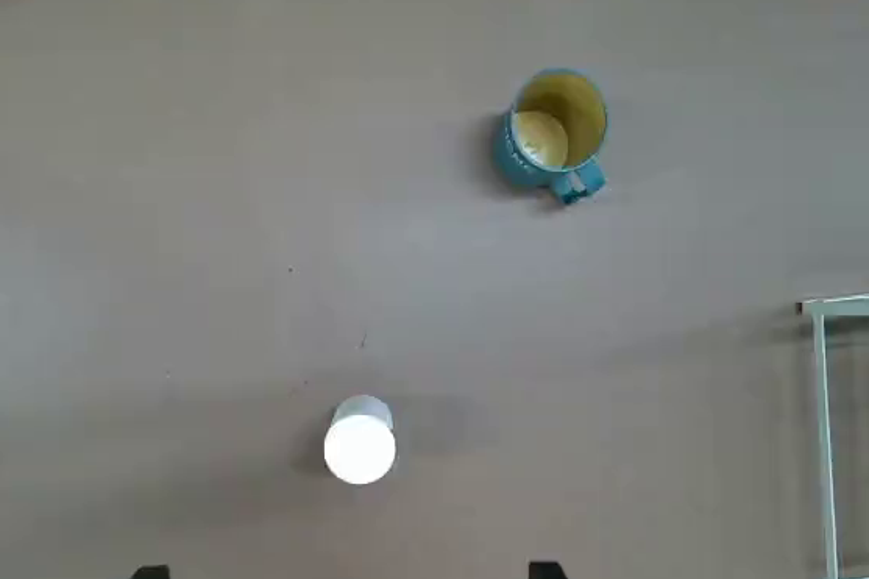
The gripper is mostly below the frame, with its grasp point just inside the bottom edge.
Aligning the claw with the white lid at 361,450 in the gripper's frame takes 1 centimeter left and 6 centimeters down.
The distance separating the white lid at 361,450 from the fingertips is 33 centimeters.
